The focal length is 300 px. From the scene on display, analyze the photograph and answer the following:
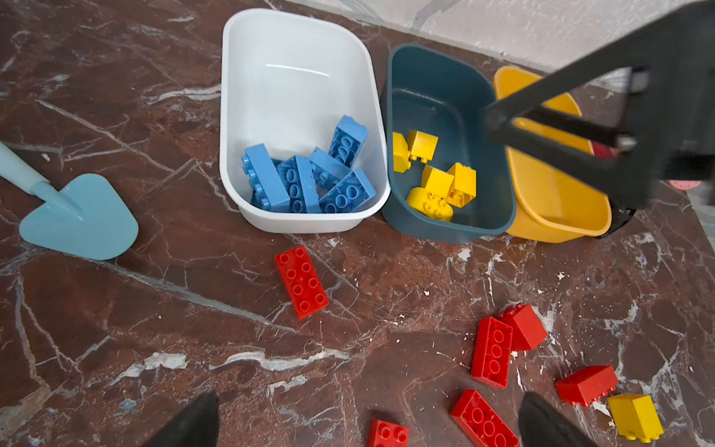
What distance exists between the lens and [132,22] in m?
0.383

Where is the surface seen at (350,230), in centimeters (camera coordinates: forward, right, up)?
(35.6, -0.7, -0.8)

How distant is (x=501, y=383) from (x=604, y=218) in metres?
0.258

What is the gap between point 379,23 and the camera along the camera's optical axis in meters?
0.543

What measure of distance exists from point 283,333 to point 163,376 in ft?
0.332

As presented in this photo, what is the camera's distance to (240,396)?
10.40 inches

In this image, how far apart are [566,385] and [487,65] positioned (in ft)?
1.635

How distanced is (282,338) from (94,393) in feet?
0.478

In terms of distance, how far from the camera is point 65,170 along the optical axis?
11.75 inches

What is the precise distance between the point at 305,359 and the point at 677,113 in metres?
0.294

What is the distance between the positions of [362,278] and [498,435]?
0.203m

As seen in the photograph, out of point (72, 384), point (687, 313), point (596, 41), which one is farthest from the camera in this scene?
point (596, 41)

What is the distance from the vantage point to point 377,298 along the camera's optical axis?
1.090 ft

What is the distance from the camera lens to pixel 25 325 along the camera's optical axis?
0.246 metres

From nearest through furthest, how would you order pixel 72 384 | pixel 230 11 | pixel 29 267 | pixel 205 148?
pixel 72 384
pixel 29 267
pixel 205 148
pixel 230 11

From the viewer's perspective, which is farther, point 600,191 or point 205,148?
point 205,148

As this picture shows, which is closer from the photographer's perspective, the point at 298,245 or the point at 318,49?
the point at 298,245

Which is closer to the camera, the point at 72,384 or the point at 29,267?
the point at 72,384

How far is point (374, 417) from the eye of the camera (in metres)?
0.285

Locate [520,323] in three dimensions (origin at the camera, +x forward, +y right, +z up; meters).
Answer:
(0.333, 0.186, -0.107)

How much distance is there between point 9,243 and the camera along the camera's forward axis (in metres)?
0.265

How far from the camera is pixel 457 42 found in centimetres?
58.9

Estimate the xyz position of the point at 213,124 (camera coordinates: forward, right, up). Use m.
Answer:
(0.359, -0.165, 0.105)
